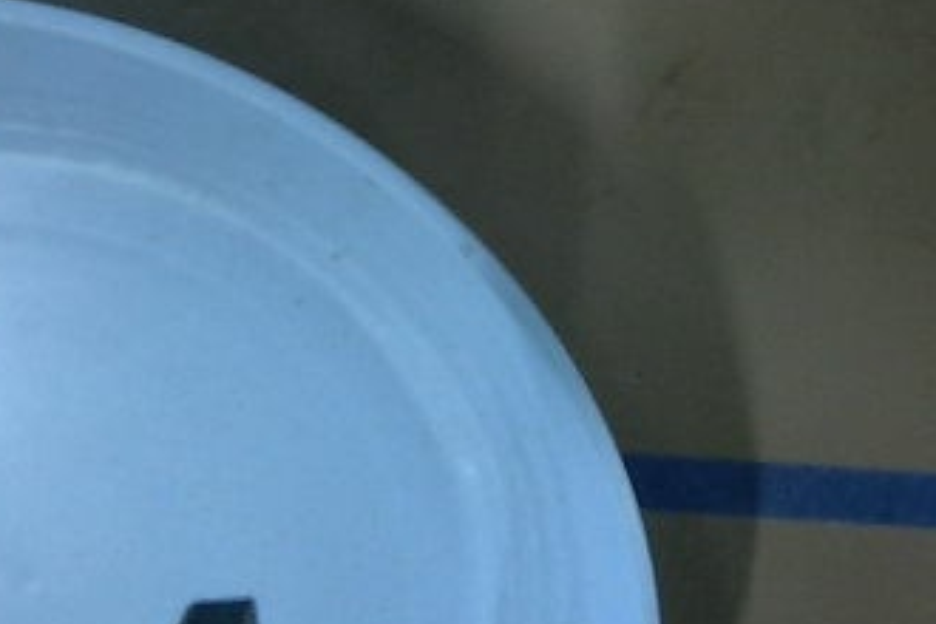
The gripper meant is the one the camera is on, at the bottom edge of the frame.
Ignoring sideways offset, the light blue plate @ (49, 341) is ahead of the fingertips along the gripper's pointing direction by 1.6 inches.
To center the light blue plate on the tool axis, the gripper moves 3.5 inches left and 0.9 inches up.
